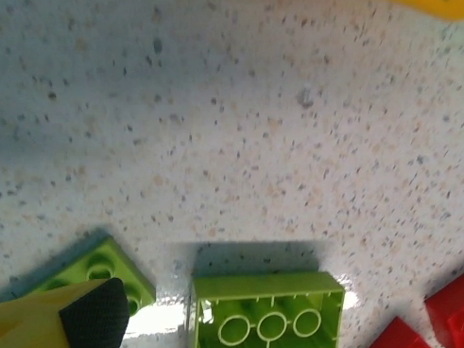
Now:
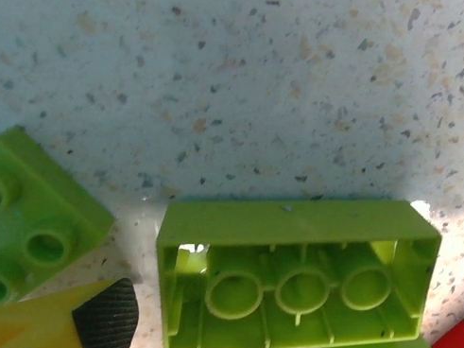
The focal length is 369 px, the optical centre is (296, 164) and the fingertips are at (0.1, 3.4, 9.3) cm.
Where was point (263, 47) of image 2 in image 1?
[249, 190]
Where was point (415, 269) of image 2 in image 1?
[332, 310]
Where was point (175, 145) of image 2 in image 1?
[197, 243]
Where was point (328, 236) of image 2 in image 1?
[285, 292]
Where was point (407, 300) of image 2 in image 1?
[329, 329]
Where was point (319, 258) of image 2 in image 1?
[280, 306]
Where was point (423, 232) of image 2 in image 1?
[336, 288]
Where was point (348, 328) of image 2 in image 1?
out of view
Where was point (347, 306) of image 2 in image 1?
[296, 335]
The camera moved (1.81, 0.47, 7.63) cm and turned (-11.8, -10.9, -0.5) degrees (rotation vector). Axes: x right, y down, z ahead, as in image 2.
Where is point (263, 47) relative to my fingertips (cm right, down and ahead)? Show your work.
Match in image 1: (249, 190)
Lens distortion: small
Corrected for the turn = (249, 190) rotated by (11.8, 10.9, 0.5) degrees = (320, 113)
Parallax in y = 113 - 47 = 66 px
Pixels from centre = 113 - 164 = -51 px
Depth = (focal length * move down - pixels from centre * move ahead) / parallax = (369 * 0.47 - (-51) * 7.63) / 66 = (173.43 - (-389.13)) / 66 = 562.56 / 66 = 8.5 cm
Right of the camera = (x - centre x) * depth / focal length = (263 - 296) * 8.5 / 369 = -0.8 cm
Down from the camera = (y - centre y) * depth / focal length = (47 - 164) * 8.5 / 369 = -2.7 cm
From the fingertips = (right, down, depth) - fingertips = (-0.8, -2.7, 8.5) - (0.1, 3.4, 9.3) = (-0.9, -6.1, -0.8) cm
Between the fingers? no
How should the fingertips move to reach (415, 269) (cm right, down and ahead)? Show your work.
Match in image 1: (332, 310)
Lens distortion: small
Corrected for the turn = (332, 310) rotated by (11.8, 10.9, 0.5) degrees = (400, 232)
Parallax in y = 232 - 269 = -37 px
Pixels from centre = 232 - 164 = 68 px
Depth = (focal length * move down - pixels from centre * move ahead) / parallax = (369 * 0.47 - 68 * 7.63) / (-37) = (173.43 - 518.84) / (-37) = -345.41 / (-37) = 9.3 cm
Right of the camera = (x - centre x) * depth / focal length = (415 - 296) * 9.3 / 369 = 3.0 cm
Down from the camera = (y - centre y) * depth / focal length = (269 - 164) * 9.3 / 369 = 2.6 cm
From the fingertips = (right, down, depth) - fingertips = (3.0, 2.6, 9.3) - (0.1, 3.4, 9.3) = (2.9, -0.8, 0.0) cm
Between the fingers? maybe
